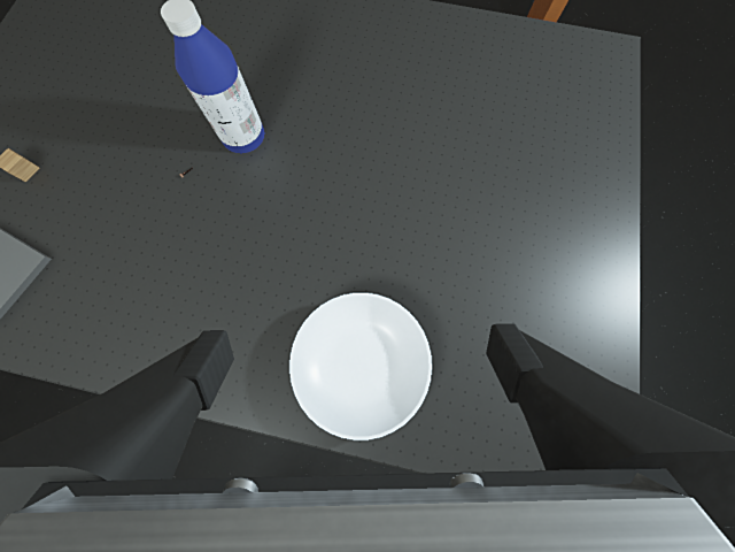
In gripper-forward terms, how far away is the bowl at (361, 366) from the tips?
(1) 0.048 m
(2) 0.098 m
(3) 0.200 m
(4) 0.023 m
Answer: 3
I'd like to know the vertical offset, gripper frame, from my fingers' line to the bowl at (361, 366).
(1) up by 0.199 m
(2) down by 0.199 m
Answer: 2
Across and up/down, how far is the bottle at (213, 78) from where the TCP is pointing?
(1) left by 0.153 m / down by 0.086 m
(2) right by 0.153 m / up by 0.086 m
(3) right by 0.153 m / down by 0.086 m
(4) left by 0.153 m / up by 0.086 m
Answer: 4
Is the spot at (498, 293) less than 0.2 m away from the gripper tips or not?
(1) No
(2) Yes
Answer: 1
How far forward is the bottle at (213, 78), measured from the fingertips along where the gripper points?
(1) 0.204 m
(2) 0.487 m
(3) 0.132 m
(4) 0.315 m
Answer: 4
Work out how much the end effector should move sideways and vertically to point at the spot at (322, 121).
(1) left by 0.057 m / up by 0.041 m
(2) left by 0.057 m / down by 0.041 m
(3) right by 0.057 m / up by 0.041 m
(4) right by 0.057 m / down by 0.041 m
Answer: 1
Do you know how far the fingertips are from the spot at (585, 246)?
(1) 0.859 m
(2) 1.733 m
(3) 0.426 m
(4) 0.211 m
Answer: 3
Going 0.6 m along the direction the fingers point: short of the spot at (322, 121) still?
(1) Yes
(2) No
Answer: 2
